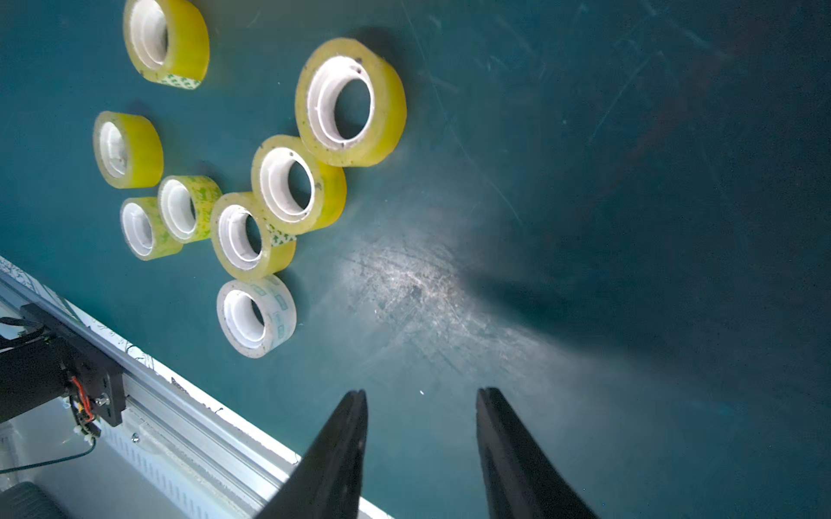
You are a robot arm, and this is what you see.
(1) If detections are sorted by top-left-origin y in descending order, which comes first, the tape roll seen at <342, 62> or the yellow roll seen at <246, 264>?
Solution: the yellow roll
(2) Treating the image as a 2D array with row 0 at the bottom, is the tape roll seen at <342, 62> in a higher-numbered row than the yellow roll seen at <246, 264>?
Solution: yes
